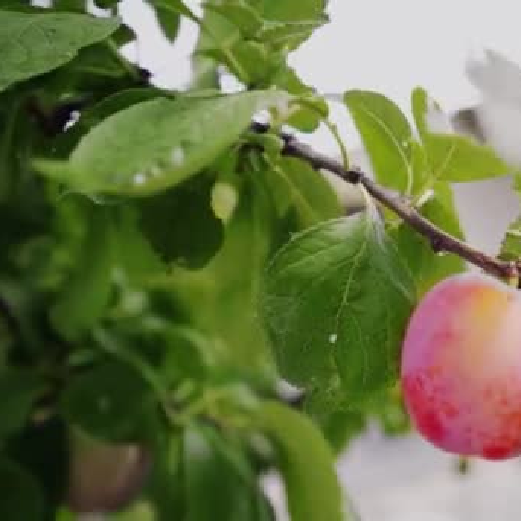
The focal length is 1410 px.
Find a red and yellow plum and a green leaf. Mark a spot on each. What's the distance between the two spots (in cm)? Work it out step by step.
Red and yellow plum: at (486, 367), depth ~ 35.7 cm
Green leaf: at (159, 143), depth ~ 34.5 cm
Difference across the image ~ 9.8 cm
Depth difference = 35.7 - 34.5 = 1.2 cm
Straight-line distance = sqrt(difference across the image**2 + depth difference**2) = sqrt(9.8**2 + 1.2**2) = 9.9 cm
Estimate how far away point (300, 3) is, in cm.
37.3
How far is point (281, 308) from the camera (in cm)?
36.7
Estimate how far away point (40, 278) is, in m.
0.490
